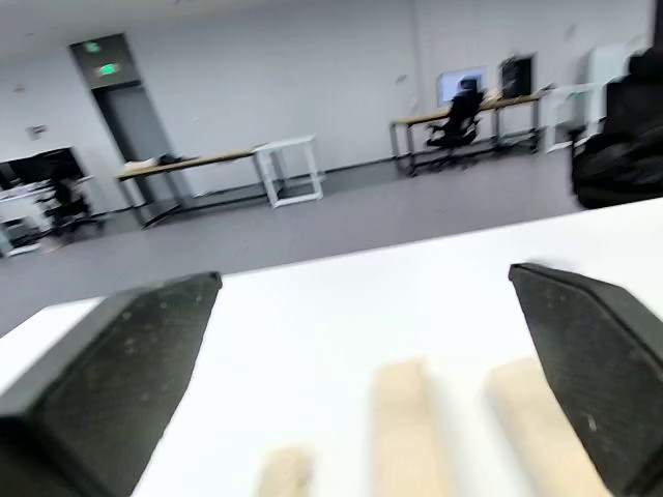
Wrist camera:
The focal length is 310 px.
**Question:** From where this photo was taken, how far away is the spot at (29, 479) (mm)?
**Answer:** 41 millimeters.

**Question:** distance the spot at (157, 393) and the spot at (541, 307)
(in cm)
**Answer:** 8.9 centimeters.

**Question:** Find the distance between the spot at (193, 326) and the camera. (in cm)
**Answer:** 7.5 centimeters.

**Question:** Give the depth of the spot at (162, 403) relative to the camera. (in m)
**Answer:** 0.061 meters.

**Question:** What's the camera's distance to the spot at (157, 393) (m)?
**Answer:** 0.061 meters.

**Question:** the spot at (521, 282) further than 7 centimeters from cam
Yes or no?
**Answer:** Yes.

